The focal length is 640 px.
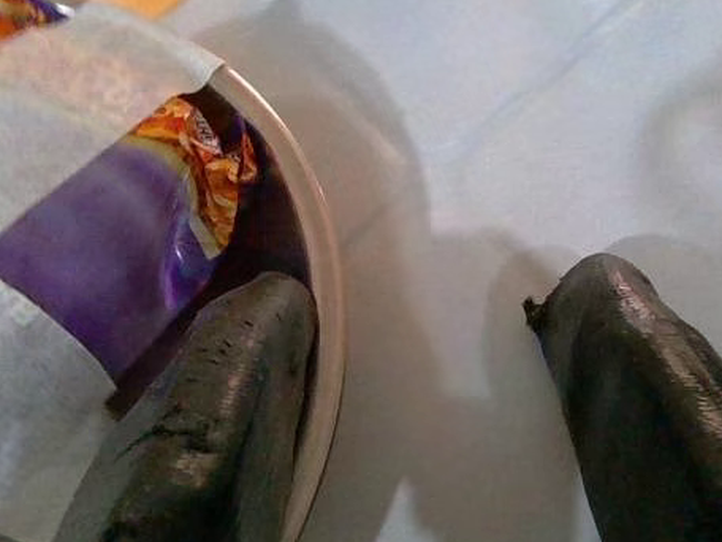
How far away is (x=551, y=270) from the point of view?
0.113m

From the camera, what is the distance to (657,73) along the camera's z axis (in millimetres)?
131

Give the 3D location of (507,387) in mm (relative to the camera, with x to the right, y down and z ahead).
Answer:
(23, 18, 102)

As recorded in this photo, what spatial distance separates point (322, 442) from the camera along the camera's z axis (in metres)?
0.096

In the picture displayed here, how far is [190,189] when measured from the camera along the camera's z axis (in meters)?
0.116

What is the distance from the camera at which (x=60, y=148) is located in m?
0.102

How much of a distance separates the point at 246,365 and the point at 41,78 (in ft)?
0.231

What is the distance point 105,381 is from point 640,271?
83mm

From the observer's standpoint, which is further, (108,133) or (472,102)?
(472,102)

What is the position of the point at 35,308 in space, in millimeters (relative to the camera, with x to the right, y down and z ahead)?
(-43, 5, 88)

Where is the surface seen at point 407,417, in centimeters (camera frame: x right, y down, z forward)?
(0.8, 2.4, 10.5)

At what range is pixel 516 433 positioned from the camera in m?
0.097

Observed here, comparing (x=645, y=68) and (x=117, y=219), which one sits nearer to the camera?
(x=117, y=219)

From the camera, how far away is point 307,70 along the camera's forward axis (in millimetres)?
179

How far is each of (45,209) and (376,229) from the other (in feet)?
0.208

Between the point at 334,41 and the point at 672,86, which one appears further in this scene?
the point at 334,41

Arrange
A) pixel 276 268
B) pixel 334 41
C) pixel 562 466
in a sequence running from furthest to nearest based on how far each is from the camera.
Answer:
pixel 334 41 > pixel 276 268 > pixel 562 466

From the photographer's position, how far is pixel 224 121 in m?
0.125

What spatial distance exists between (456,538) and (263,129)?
0.078 metres

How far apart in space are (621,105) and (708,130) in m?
0.018

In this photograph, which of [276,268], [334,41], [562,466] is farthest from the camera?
[334,41]

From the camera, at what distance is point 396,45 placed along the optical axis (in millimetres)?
170
